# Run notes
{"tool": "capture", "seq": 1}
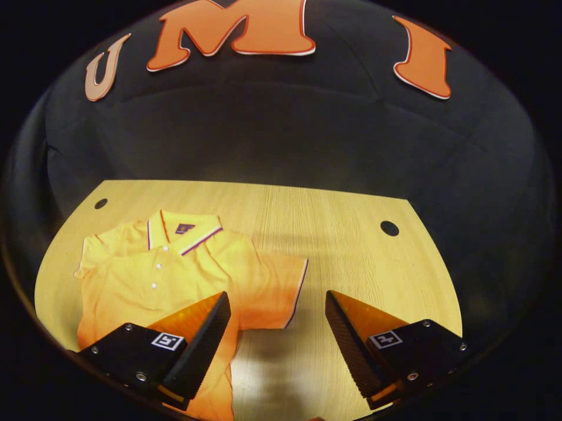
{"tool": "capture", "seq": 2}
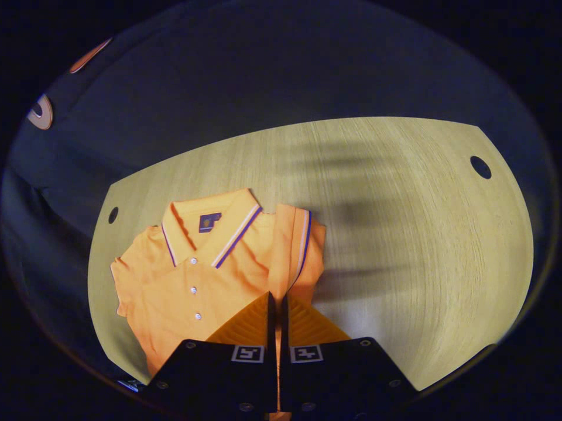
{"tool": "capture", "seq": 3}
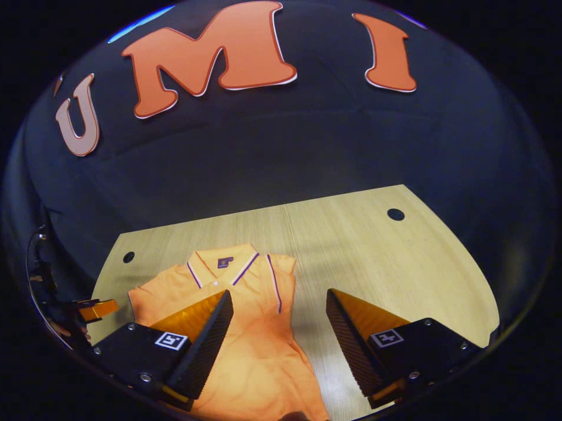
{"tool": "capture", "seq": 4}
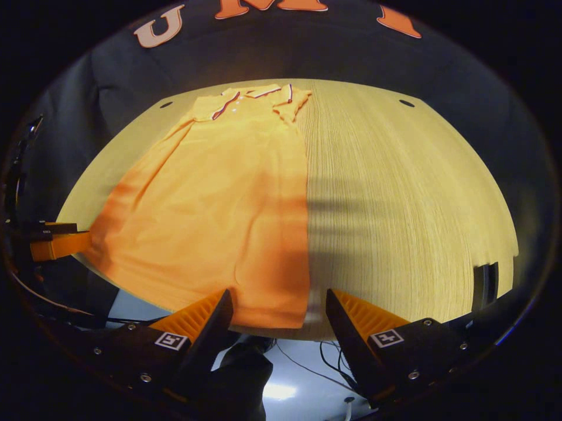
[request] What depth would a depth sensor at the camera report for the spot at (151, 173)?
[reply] approximately 23.2 centimeters
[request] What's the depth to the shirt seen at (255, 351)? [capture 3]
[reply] approximately 22.3 centimeters
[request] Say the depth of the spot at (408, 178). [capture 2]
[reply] approximately 21.3 centimeters
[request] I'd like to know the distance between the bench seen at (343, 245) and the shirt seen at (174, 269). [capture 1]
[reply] approximately 31.8 centimeters
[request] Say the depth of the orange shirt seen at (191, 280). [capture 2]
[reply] approximately 21.8 centimeters
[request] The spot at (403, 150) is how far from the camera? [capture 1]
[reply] approximately 37.3 centimeters
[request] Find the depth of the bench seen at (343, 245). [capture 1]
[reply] approximately 34.8 centimeters
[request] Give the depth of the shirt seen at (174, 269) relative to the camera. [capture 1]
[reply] approximately 27.2 centimeters
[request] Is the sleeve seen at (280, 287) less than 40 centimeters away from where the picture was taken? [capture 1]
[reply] yes
